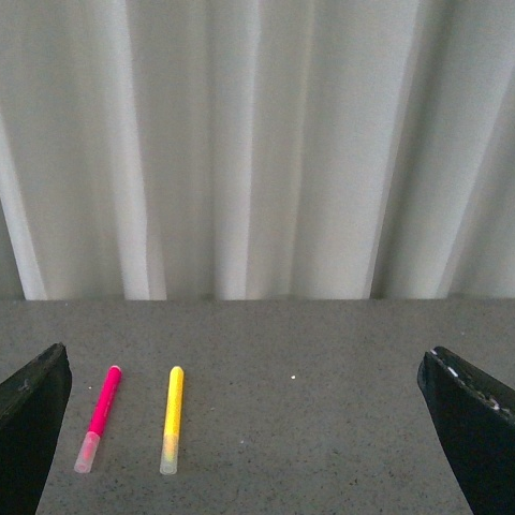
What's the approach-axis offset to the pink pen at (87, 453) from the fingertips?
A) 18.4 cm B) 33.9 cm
A)

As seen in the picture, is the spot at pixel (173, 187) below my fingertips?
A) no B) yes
A)

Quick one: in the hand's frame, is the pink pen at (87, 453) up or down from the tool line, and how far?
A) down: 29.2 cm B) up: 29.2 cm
A)

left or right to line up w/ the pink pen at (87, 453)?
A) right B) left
B)

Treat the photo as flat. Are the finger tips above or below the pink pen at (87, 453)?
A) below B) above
B)

